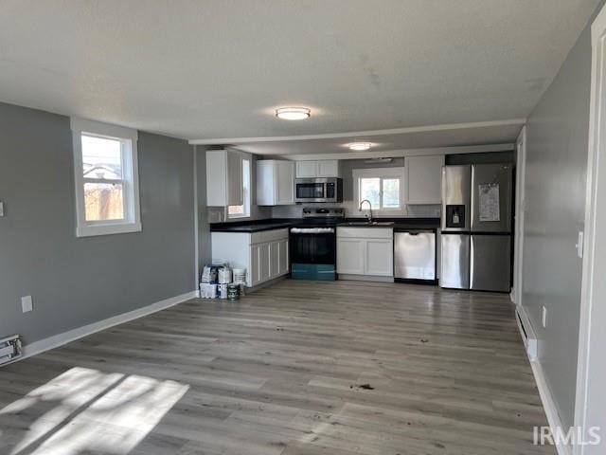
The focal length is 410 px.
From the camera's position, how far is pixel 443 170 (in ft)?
19.7

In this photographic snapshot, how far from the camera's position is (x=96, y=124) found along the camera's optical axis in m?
4.16

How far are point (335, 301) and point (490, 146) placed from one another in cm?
337

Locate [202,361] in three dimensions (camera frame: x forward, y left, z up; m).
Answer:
(3.41, 0.83, -1.11)

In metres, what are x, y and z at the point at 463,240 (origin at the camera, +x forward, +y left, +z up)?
(5.91, -2.30, -0.18)

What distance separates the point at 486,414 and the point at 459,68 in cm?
215

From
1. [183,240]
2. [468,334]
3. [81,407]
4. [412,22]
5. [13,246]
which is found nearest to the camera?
[412,22]

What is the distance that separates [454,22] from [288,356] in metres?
2.72

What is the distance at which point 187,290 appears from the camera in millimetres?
5605

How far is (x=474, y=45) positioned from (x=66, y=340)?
4.11 metres

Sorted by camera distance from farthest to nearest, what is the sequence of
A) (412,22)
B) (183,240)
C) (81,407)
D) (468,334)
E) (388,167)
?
(388,167) → (183,240) → (468,334) → (81,407) → (412,22)

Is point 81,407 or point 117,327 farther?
point 117,327

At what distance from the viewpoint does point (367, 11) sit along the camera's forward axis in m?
1.81

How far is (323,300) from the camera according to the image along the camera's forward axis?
550 centimetres

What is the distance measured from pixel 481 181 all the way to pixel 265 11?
15.7 ft

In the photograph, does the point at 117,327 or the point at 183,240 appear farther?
the point at 183,240

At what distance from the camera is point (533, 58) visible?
244cm

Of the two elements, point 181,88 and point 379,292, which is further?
point 379,292

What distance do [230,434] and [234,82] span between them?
2249mm

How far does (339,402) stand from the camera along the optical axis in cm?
270

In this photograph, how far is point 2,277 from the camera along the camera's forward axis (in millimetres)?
3352

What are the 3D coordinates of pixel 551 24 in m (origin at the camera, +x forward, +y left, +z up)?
(1.96, -1.19, 0.97)

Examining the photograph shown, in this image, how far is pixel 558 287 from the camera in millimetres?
2410
